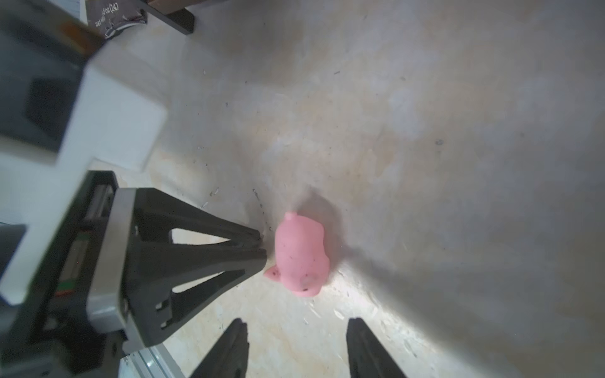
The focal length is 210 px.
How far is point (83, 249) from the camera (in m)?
0.087
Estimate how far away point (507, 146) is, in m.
0.086
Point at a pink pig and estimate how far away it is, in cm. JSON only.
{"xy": [301, 268], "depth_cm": 11.6}
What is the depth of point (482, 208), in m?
0.091
